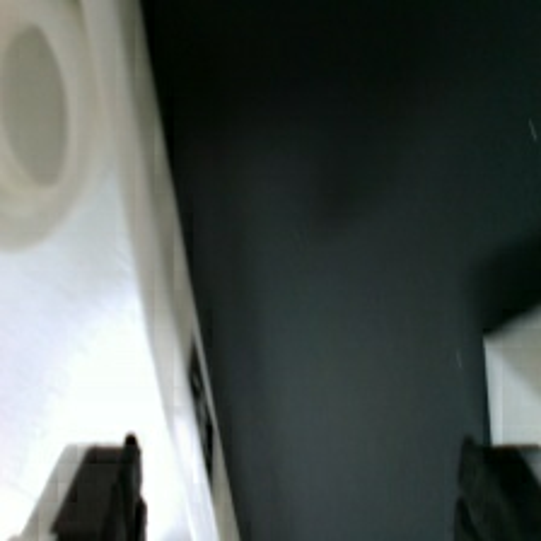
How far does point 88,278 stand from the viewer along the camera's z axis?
4.30 inches

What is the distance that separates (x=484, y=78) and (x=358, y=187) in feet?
0.139

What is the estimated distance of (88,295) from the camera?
0.110 m

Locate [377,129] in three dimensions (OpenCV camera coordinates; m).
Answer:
(0.031, -0.023, 0.115)

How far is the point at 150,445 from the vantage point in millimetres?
120

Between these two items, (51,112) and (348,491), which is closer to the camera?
(51,112)

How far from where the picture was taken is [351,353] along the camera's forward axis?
0.127 metres

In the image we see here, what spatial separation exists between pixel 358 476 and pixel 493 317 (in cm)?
5.6

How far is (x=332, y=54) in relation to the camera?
11.0 cm

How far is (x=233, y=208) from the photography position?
4.45 inches

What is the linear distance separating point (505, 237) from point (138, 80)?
0.386 feet

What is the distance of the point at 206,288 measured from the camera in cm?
11.6

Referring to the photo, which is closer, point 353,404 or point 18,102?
point 18,102

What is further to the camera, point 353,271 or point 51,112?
point 353,271

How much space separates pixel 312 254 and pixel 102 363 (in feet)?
0.216

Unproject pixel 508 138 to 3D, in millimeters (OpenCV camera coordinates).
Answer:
(74, -23, 121)

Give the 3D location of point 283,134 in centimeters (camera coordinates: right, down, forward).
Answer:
(0.3, -2.2, 11.2)

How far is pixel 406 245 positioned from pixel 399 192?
10mm

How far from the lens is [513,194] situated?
12.5 cm

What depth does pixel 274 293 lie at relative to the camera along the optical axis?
119mm
